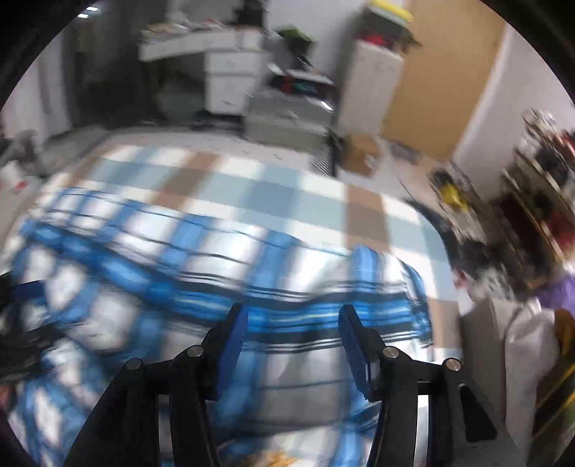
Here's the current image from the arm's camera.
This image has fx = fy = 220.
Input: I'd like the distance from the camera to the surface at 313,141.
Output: I'd say 117.7cm.
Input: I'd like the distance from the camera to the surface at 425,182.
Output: I'd say 138.0cm.
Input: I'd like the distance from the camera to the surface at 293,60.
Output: I'd say 113.5cm.
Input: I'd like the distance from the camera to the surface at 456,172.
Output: I'd say 144.5cm.
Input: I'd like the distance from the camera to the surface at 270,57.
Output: I'd say 111.4cm.
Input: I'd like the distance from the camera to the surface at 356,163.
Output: I'd say 117.7cm.
